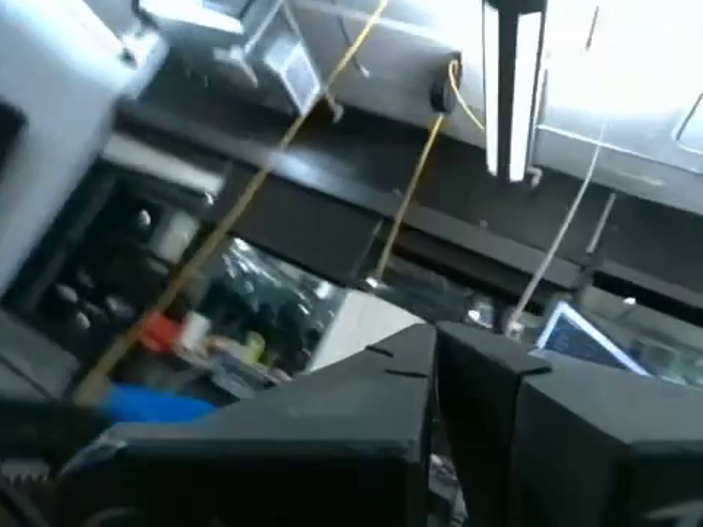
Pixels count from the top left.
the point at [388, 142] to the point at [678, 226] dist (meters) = 1.42
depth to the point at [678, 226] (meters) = 2.01
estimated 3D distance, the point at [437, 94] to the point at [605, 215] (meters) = 0.95
